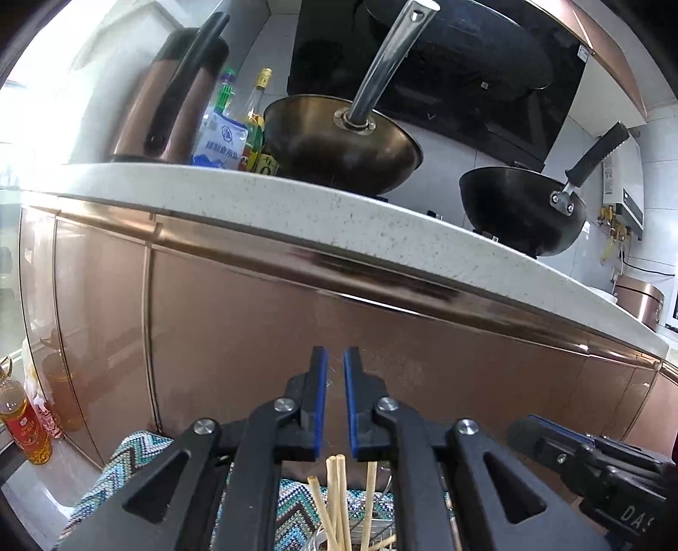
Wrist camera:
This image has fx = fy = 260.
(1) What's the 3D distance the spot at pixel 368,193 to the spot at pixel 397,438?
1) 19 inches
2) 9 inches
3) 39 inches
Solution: 1
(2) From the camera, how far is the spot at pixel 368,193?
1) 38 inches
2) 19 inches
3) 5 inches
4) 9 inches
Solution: 2
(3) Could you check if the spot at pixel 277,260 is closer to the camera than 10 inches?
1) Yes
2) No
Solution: 1
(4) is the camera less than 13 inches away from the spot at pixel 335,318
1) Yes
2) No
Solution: 1
